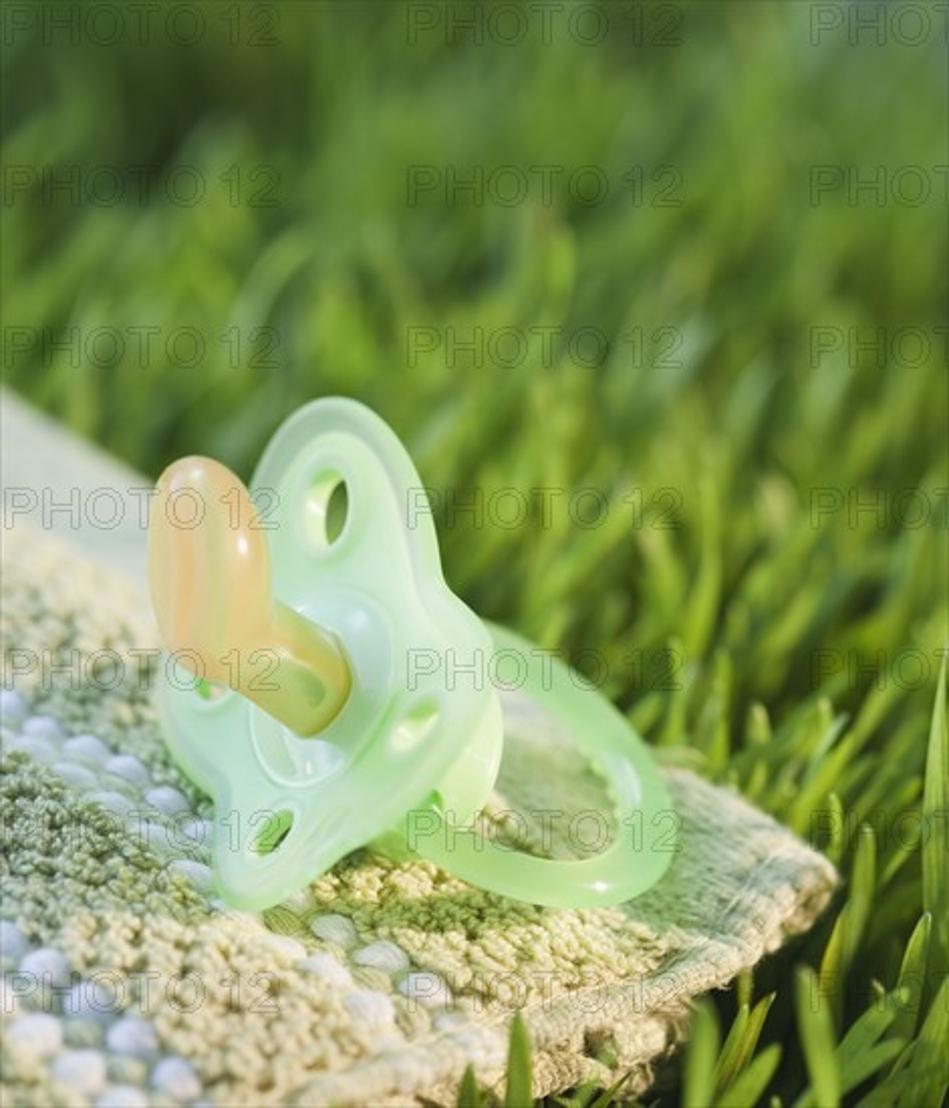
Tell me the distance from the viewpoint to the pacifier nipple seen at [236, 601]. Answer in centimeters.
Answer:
18.7 centimetres
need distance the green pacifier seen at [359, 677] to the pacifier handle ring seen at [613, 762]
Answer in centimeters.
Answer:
3.2 centimetres
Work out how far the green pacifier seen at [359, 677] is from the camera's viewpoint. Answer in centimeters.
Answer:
20.0 centimetres
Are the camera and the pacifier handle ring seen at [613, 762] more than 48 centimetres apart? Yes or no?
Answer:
No
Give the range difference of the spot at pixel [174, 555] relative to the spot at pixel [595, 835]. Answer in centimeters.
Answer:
-3.6 centimetres
